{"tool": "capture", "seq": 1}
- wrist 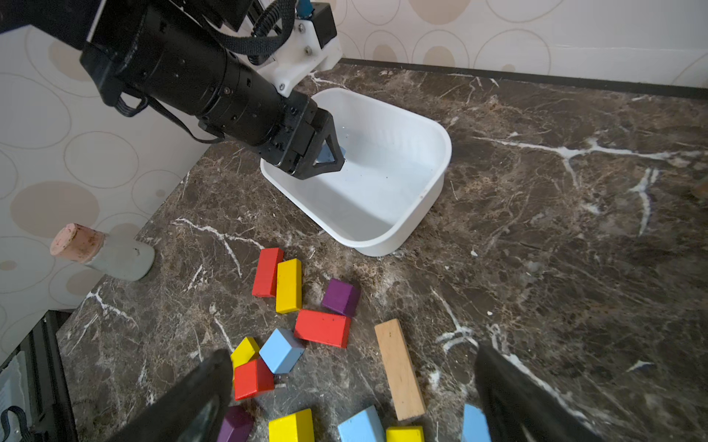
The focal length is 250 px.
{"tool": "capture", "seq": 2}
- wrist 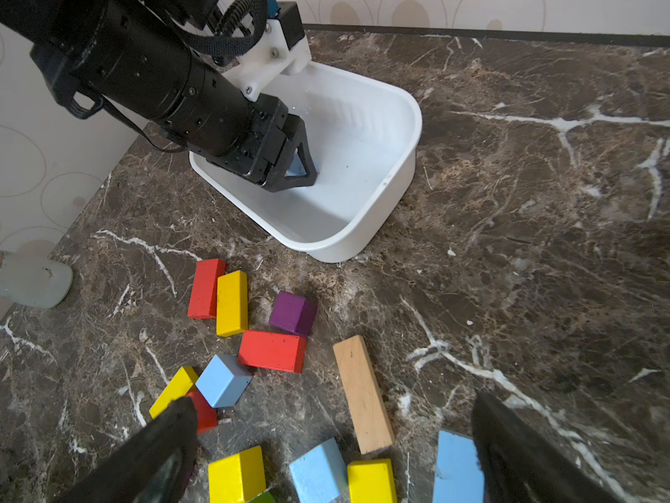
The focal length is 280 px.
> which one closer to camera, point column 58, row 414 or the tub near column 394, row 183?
The tub near column 394, row 183.
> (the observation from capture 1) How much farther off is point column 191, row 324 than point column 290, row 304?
About 2.3 in.
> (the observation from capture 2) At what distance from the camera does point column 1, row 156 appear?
About 17.0 in.
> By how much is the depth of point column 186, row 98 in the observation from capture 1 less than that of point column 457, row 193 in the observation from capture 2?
3.9 in.
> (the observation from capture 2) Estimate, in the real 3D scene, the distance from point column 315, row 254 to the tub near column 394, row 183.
About 3.4 in.
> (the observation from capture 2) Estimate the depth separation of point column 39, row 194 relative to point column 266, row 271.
About 6.9 in.
